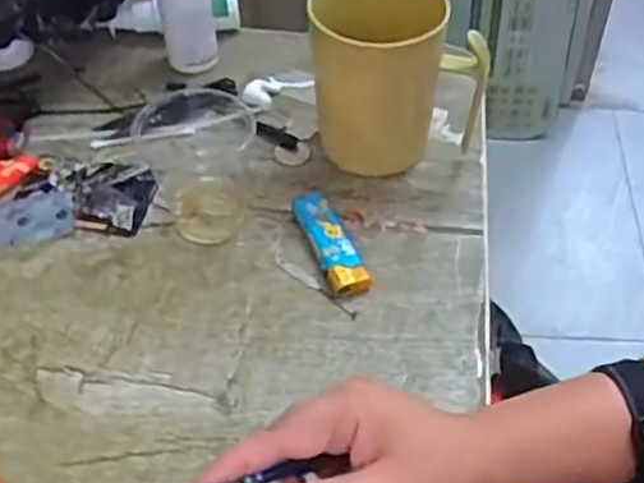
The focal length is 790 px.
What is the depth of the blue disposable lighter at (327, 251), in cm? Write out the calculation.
Opposite edges: (306, 193), (356, 297)
Real span ≈ 7.1 cm
Apparent span = sqrt((356 - 306)^2 + (297 - 193)^2) = 115 px
Depth = focal length * real span / apparent span = 790 * 7.1 / 115 = 48.8 cm
